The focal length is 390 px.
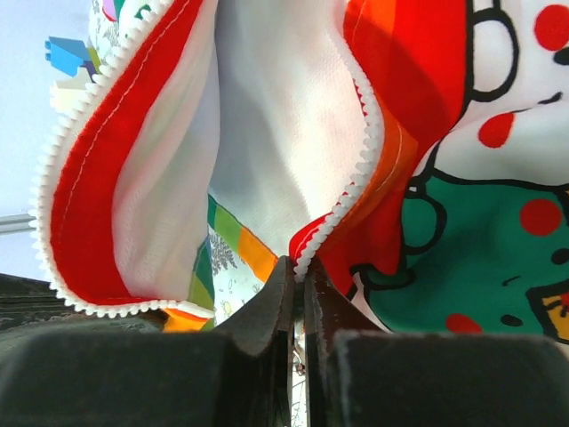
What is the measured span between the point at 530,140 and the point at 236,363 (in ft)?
0.293

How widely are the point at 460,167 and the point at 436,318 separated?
0.168 feet

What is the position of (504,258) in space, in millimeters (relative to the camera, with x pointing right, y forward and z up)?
(64, 108, -13)

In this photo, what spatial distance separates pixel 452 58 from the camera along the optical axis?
0.118 metres

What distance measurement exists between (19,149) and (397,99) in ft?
2.442

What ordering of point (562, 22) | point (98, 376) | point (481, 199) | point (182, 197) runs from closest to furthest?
point (98, 376)
point (562, 22)
point (481, 199)
point (182, 197)

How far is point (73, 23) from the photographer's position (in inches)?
20.53

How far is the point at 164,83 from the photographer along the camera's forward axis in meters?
0.151

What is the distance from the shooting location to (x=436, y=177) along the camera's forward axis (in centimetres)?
11.6

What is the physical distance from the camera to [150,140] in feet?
0.505

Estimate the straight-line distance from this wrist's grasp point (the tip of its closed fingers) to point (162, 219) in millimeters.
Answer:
60

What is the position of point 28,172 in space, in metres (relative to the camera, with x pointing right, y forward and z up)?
(-0.483, 0.743, 0.078)

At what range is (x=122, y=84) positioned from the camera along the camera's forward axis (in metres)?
0.141

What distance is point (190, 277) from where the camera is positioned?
161mm

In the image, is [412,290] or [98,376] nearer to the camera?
[98,376]

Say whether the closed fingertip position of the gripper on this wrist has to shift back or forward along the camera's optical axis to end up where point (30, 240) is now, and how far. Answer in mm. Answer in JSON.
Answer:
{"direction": "forward", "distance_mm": 721}

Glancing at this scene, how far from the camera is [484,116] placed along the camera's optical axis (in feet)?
0.361

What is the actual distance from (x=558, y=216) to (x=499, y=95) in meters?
0.038

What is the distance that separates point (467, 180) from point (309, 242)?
5.1 centimetres

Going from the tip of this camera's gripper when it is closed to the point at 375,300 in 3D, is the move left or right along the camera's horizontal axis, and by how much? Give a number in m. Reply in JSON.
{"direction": "right", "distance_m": 0.029}

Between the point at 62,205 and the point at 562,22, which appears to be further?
the point at 62,205

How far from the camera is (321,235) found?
0.123 meters

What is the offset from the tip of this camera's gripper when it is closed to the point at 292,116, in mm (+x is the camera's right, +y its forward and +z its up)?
(-2, 31, 65)

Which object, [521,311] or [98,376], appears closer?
[98,376]

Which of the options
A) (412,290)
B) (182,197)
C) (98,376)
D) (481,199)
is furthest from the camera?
(182,197)

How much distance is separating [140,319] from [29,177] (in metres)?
0.756

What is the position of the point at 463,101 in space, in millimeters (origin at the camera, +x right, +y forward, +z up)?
(56, 117, 35)
